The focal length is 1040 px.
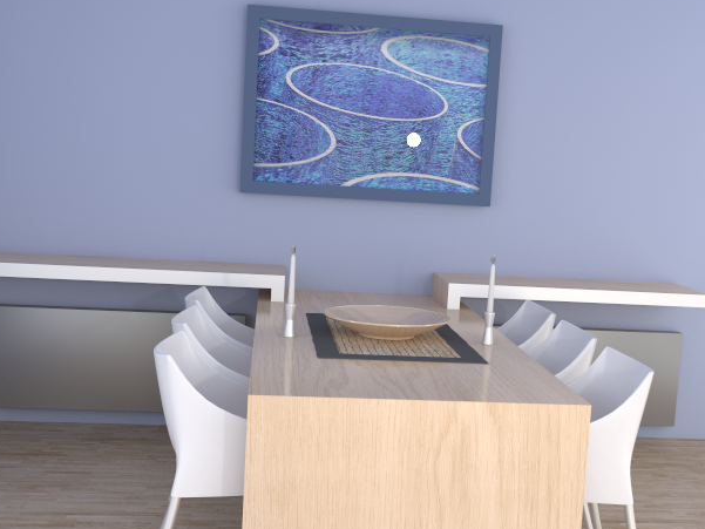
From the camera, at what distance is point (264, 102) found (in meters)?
5.10

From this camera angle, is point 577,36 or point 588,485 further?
point 577,36

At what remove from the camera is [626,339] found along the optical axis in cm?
536

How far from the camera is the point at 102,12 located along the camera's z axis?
5069 mm

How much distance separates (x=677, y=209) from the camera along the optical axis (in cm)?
538

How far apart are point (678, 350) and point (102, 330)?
2946mm

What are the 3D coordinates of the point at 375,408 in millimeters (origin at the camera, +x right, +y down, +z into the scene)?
(68, 414, 2979)

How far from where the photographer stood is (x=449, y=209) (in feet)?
17.4

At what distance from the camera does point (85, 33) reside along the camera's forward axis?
5.08m

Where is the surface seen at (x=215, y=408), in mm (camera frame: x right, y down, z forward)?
(-405, 428, 3107)

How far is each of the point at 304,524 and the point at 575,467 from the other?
814 millimetres

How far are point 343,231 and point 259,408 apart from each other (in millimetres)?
2392

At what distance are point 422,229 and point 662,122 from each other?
1367 millimetres

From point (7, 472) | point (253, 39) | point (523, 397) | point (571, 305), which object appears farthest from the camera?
point (571, 305)

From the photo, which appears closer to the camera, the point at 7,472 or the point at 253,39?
the point at 7,472

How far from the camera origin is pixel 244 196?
205 inches

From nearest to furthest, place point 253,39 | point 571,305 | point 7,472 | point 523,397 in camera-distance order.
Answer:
1. point 523,397
2. point 7,472
3. point 253,39
4. point 571,305

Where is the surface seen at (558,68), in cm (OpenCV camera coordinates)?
(105, -100, 526)

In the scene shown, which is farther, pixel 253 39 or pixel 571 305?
pixel 571 305

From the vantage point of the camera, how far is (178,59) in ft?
16.8

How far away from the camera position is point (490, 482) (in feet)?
9.94

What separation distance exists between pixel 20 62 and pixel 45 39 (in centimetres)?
16

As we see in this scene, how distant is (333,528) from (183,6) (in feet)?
9.82
